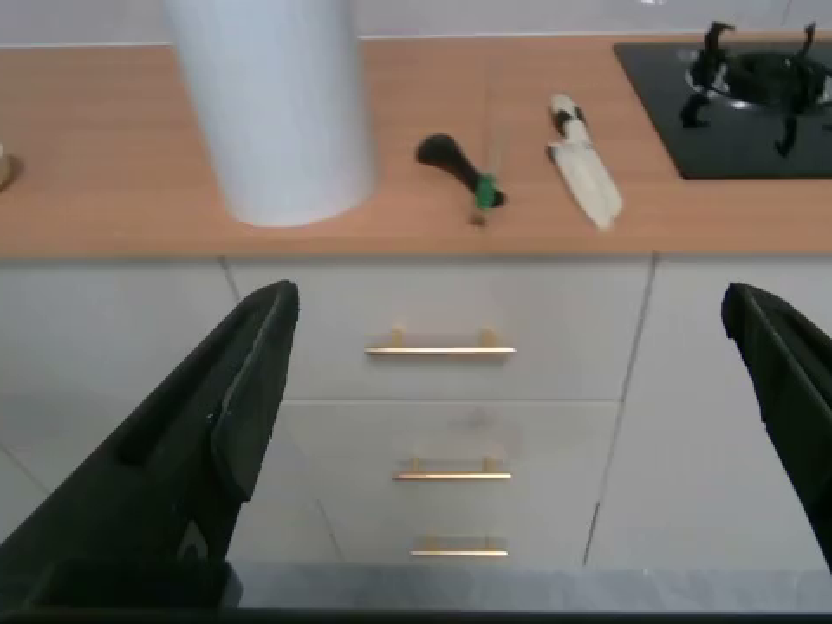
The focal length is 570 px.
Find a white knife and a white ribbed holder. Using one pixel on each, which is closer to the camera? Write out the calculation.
White knife: pixel (581, 160), depth ≈ 53.9 cm
White ribbed holder: pixel (273, 106), depth ≈ 42.1 cm
Comparison: 42.1 < 53.9
Closer to the camera: white ribbed holder
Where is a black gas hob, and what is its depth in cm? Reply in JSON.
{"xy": [822, 96], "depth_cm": 64.8}
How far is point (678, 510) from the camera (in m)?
0.785
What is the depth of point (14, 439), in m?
0.722
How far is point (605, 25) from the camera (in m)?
0.881
